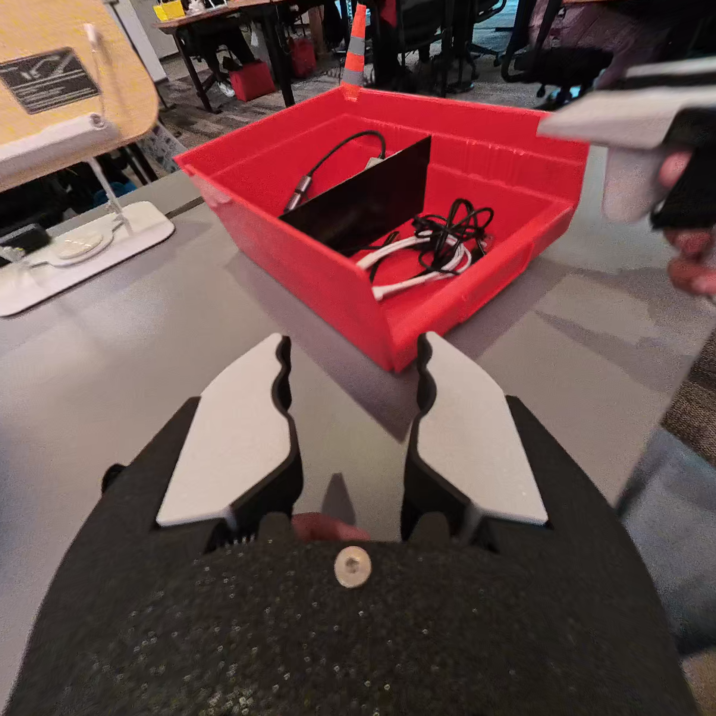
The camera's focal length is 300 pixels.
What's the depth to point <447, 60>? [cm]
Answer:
248.4 centimeters
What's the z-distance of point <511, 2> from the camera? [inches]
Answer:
152.1 inches
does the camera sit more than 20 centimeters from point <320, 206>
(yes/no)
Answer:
Yes
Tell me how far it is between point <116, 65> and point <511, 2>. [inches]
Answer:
235.5 inches
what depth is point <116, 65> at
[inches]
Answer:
12.3 inches
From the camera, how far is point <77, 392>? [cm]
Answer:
26.5 centimeters
